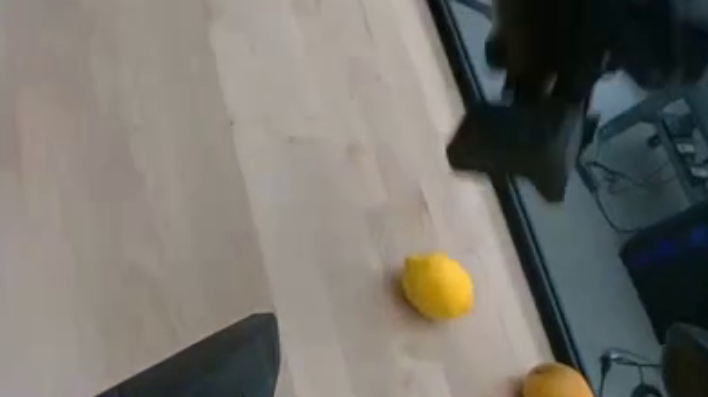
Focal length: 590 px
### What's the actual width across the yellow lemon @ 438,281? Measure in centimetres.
5.7 cm or so.

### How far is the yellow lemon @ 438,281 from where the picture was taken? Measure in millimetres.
Somewhere near 476 mm.

